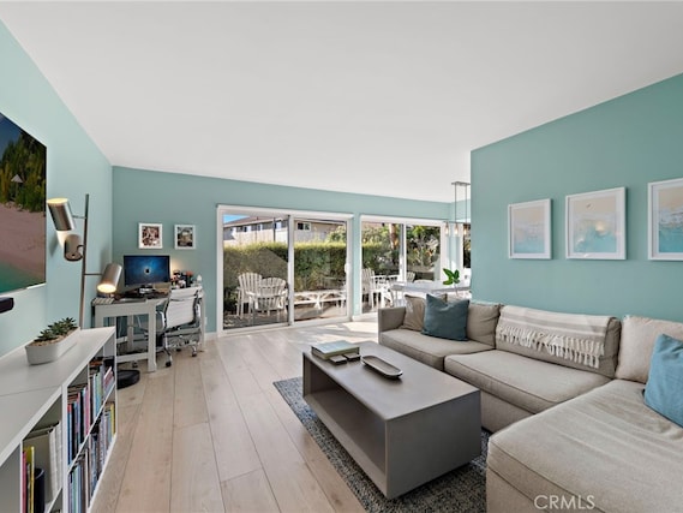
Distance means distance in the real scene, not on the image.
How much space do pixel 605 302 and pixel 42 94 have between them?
14.2 feet

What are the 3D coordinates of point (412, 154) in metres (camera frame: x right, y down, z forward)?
(0.86, -1.23, 3.67)

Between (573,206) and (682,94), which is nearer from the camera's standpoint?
(682,94)

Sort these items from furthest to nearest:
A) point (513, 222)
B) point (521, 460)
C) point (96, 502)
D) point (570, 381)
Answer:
point (513, 222) → point (570, 381) → point (96, 502) → point (521, 460)

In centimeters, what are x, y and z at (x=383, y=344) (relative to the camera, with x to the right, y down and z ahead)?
(46, 94, 328)

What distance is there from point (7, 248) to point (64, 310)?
124 centimetres

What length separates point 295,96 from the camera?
7.78ft

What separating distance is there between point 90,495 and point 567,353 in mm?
3003

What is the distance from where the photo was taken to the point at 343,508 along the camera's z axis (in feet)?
5.02

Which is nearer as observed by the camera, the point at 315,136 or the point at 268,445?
the point at 268,445

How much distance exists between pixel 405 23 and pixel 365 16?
22 centimetres

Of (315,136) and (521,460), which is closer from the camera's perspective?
(521,460)

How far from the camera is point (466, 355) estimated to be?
8.27ft

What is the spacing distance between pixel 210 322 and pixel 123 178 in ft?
7.44

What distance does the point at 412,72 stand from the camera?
2041mm

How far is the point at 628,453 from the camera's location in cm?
120

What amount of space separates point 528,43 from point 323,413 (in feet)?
8.86

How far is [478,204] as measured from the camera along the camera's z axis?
3461 millimetres

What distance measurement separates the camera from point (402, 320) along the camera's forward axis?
11.5 feet

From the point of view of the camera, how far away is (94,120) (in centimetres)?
283

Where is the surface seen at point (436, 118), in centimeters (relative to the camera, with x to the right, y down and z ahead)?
(86, -123, 272)

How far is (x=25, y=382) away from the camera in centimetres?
129

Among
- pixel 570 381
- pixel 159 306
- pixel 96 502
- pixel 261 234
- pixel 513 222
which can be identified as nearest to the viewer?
pixel 96 502
